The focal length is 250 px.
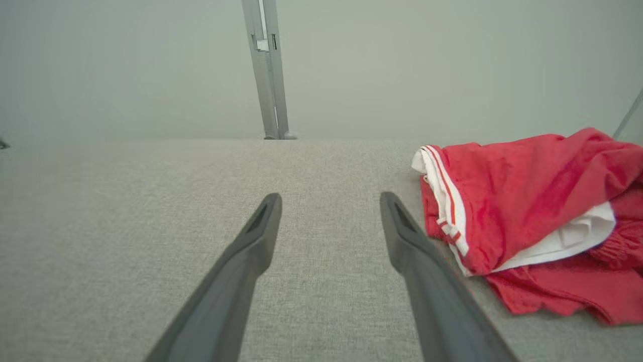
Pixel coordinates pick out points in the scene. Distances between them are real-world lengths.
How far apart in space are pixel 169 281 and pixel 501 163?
31.5cm

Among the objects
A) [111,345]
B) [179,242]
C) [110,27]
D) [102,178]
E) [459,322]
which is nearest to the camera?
[459,322]

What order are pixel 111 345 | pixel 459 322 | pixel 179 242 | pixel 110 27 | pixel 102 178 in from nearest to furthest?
pixel 459 322
pixel 111 345
pixel 179 242
pixel 102 178
pixel 110 27

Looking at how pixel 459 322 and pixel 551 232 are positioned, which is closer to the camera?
pixel 459 322

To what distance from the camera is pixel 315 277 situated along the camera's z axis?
0.657 feet

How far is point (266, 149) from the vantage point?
37.4cm

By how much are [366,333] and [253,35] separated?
1.941 ft

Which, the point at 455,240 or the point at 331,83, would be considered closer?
the point at 455,240

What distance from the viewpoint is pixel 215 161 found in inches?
13.57

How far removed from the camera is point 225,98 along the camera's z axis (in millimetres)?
629

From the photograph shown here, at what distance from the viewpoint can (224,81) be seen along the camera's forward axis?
0.60 metres

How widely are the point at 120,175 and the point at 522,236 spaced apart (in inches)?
17.48

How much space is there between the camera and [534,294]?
0.18m

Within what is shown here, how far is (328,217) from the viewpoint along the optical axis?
250 mm

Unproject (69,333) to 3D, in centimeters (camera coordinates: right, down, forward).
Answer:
(-18.9, 11.4, 17.5)

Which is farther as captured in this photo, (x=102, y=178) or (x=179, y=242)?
(x=102, y=178)

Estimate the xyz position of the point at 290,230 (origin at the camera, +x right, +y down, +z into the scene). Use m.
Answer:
(-0.029, 0.047, 0.238)

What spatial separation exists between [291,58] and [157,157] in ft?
1.23

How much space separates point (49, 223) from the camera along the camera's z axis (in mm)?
260

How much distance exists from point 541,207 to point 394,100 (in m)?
0.48

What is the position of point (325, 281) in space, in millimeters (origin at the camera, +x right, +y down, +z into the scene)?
(4, 80, 197)

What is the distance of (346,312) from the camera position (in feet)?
0.59

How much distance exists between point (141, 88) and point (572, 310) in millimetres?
860
